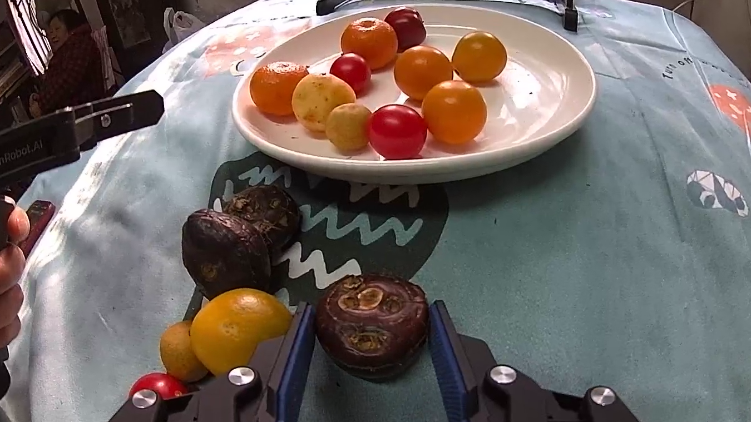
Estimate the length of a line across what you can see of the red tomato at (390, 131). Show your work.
Physical span ≈ 3.0 cm
Edge pixels: (368, 131), (426, 131)
Span in the image = 426 - 368 = 58 px
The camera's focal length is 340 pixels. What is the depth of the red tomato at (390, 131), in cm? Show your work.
Depth = focal length × physical span / span in the image = 340 × 3.0 / 58 = 17.6 cm
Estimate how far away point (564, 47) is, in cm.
20.9
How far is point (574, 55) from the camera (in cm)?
19.8
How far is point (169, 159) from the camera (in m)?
0.242
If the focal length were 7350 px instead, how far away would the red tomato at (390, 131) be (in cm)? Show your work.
Depth = focal length × physical span / span in the image = 7350 × 3.0 / 58 = 380.2 cm
